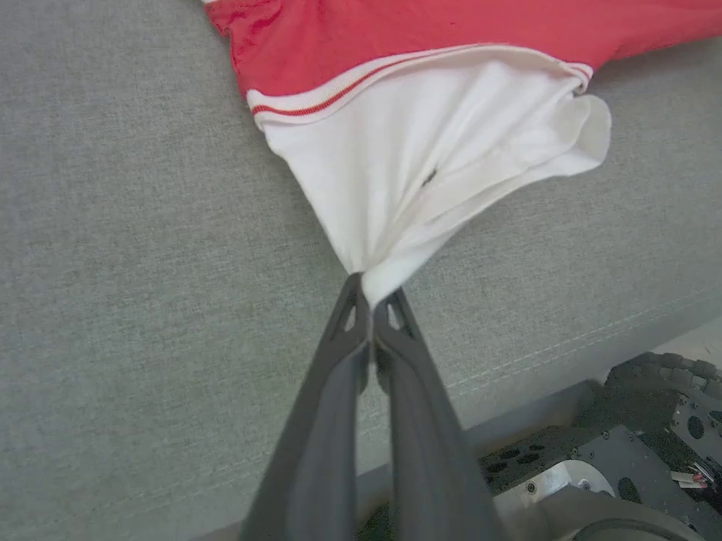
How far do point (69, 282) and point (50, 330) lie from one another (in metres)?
0.019

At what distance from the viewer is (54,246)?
14.0cm

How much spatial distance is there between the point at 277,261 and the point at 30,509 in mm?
129

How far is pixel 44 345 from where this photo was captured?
135 millimetres

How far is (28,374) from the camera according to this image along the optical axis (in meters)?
0.132

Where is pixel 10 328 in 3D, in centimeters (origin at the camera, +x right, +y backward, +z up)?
(-13.2, -13.2, -2.2)

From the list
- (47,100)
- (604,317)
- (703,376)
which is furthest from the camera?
(703,376)

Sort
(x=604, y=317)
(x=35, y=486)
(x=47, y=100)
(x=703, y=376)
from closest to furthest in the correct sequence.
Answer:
(x=35, y=486)
(x=47, y=100)
(x=604, y=317)
(x=703, y=376)

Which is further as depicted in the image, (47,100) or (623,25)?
(623,25)

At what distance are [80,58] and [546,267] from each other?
0.250 meters

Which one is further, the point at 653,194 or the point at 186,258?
the point at 653,194

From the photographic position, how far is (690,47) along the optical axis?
26.3 centimetres

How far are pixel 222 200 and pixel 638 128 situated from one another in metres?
0.256

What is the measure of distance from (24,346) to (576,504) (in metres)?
0.448

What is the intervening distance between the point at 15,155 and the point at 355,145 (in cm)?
14.1

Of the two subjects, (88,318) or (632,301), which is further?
(632,301)

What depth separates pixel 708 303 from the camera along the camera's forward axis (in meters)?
0.235

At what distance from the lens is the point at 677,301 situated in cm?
22.6

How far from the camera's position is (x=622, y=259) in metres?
0.213

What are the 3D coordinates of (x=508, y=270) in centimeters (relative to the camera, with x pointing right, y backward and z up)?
(7.6, -19.0, 0.0)

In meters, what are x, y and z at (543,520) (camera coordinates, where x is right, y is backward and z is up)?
(0.183, -0.367, -0.251)

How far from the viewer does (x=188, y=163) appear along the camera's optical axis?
15.8 cm

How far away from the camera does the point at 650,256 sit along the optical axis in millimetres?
219
